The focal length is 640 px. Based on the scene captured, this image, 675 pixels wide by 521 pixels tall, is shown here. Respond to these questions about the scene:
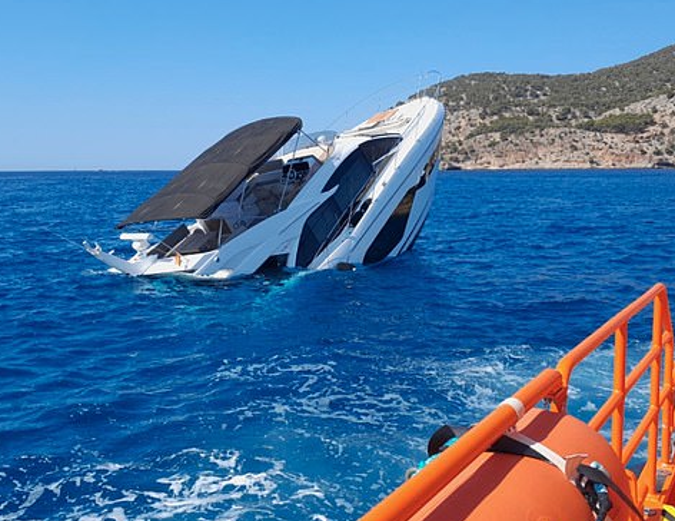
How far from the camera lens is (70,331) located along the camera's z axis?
1433 centimetres

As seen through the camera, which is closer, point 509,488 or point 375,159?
point 509,488

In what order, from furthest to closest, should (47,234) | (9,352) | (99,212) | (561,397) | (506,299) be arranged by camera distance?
(99,212)
(47,234)
(506,299)
(9,352)
(561,397)

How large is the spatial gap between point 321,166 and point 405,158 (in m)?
2.85

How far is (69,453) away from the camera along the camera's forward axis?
8.08 m

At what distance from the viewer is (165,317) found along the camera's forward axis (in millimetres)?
15199

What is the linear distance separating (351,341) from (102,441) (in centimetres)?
558

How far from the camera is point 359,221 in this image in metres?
20.1

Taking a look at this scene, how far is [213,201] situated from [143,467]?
1024 centimetres

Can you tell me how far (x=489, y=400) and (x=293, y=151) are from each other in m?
13.2

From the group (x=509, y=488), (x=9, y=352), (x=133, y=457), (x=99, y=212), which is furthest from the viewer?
(x=99, y=212)

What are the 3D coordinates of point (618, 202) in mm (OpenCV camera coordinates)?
(21608, -4461, 48581)

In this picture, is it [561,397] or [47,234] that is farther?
[47,234]

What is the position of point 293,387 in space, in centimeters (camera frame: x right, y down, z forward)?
(-69, 200, 1018)

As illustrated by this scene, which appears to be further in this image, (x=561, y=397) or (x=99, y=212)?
(x=99, y=212)

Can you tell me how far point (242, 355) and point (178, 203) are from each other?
699 cm

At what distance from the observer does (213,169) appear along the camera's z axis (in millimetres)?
18950

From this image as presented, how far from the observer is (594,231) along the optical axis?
31.0 m

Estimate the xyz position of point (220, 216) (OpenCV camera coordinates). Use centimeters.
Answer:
(-348, -131, 1914)

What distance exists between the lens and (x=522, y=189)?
69.2 metres

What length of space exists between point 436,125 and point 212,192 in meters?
9.09

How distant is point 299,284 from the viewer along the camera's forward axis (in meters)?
18.1

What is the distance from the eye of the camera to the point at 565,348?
11.9m
